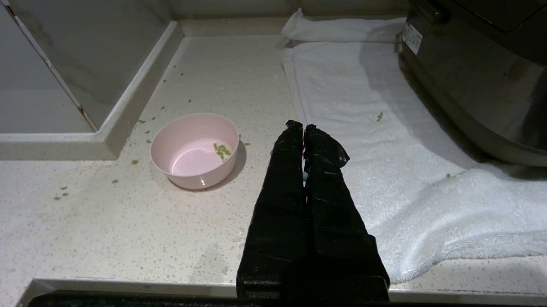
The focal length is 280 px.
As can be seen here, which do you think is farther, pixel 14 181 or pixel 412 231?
pixel 14 181

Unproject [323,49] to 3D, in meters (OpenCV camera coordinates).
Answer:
(0.105, -0.227, 0.583)

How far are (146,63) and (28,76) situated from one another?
21.0cm

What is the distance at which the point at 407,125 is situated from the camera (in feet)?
1.405

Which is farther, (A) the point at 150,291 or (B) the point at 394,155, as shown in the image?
(B) the point at 394,155

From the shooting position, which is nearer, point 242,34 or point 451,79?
point 451,79

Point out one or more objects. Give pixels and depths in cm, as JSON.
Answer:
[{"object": "bowl", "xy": [194, 150], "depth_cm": 41.9}]

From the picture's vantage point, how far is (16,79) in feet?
1.129

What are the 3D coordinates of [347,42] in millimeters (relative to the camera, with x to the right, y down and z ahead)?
(158, -245, 590)

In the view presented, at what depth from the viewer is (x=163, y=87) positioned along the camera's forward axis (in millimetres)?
537

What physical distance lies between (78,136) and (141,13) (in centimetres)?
26.9

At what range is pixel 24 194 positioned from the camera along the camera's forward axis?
0.394m

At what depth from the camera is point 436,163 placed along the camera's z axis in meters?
0.376

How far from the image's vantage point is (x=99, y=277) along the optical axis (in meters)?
0.311

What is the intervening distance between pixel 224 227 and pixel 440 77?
0.354 metres

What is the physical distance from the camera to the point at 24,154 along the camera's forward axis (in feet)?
1.406

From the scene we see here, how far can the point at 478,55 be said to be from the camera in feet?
1.043

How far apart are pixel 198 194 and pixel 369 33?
489mm
